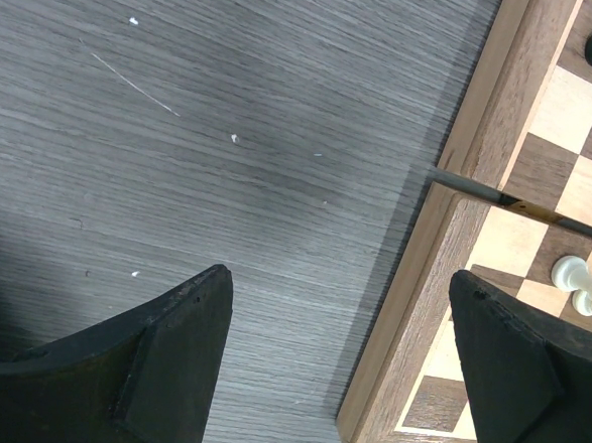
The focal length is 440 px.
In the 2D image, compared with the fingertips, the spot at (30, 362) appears lower.
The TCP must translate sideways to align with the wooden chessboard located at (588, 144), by 0.11 meters right.
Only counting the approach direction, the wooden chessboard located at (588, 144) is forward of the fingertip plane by 0.07 meters.
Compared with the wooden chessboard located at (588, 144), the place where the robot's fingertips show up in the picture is lower.
